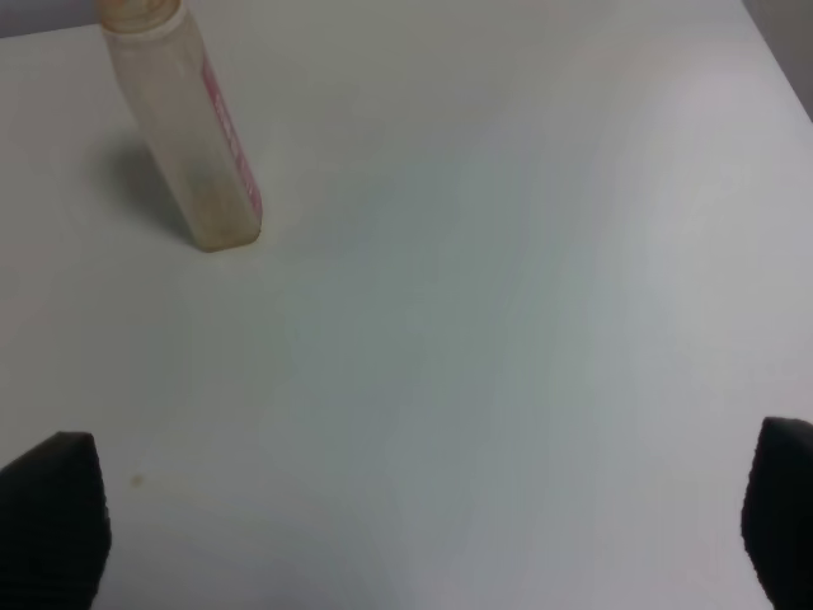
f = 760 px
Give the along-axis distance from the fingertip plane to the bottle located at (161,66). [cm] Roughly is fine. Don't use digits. Twenty-five centimetres.
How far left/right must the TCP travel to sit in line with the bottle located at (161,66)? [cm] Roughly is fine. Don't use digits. Eleven centimetres to the left.
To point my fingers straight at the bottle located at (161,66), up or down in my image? Up.
